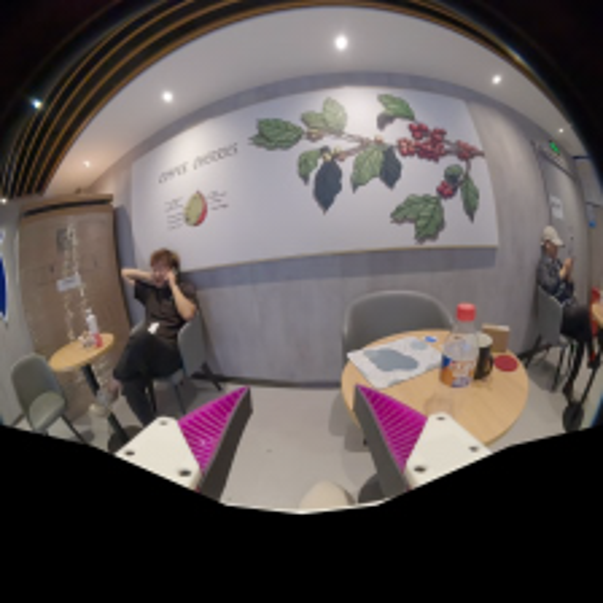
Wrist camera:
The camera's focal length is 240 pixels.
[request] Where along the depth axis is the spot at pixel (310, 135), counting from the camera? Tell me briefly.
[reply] Close to 1.25 meters.
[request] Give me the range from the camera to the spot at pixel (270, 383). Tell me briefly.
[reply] It's 1.89 meters away.
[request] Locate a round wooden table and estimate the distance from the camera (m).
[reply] (453, 410), 0.32 meters
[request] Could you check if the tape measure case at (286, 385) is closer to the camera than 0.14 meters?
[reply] I can't see the tape measure case here.
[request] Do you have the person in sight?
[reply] Yes
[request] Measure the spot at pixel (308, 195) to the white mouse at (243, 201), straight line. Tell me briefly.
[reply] There isn't a white mouse in this view.
